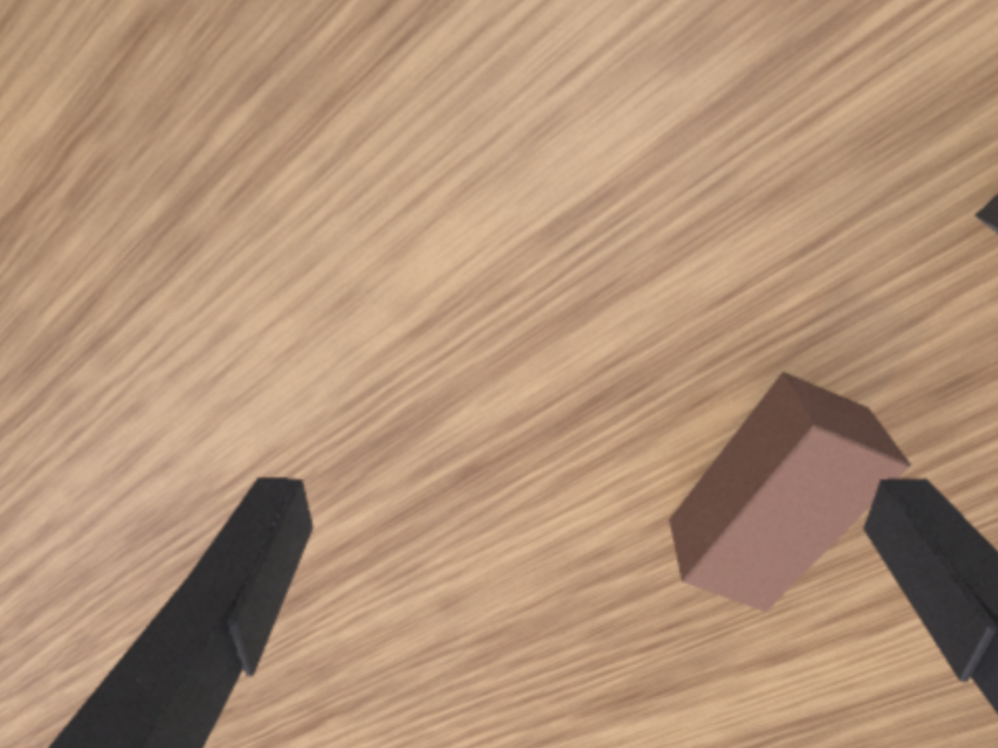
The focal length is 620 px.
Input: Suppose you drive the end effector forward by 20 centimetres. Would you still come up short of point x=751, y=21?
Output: no
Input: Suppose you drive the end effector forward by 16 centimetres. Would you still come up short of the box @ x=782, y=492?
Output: no
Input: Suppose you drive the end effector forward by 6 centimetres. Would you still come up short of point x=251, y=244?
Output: yes
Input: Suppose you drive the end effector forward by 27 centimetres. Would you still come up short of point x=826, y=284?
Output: no
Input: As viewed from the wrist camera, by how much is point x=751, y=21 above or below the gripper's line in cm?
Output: up by 7.0 centimetres
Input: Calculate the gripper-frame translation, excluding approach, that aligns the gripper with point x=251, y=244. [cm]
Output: left by 10.5 centimetres, then up by 0.1 centimetres
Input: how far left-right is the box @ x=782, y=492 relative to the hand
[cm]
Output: right by 7.6 centimetres
